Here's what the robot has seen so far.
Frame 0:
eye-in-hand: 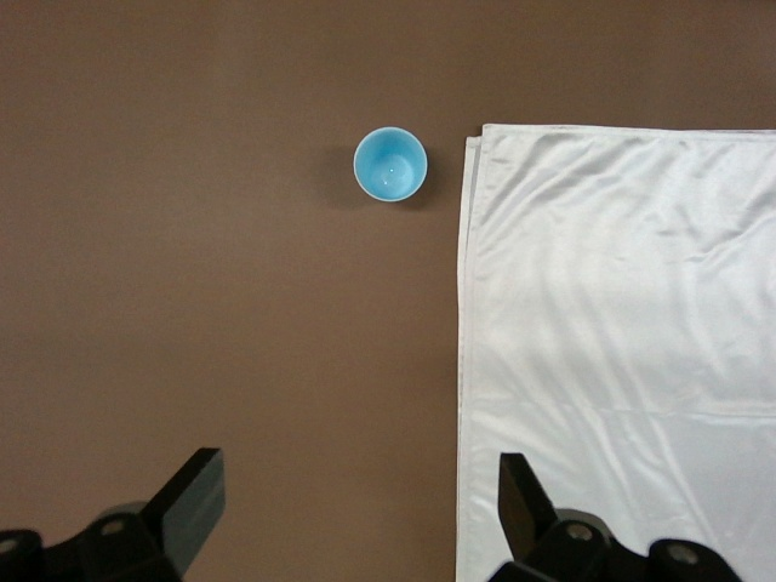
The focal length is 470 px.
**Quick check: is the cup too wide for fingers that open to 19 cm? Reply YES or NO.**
NO

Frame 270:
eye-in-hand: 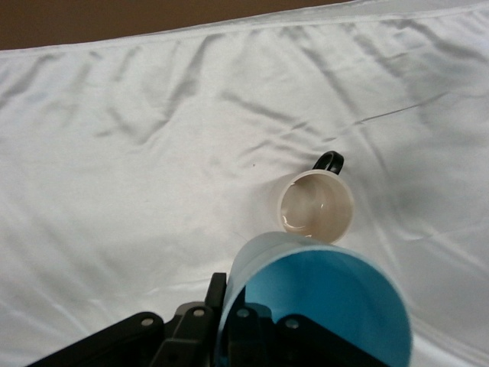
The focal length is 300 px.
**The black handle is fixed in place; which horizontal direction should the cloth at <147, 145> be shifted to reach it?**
right

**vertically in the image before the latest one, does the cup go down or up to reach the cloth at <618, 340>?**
down

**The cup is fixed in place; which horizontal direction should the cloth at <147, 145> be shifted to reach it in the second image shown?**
right

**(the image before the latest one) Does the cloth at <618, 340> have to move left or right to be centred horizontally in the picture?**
left

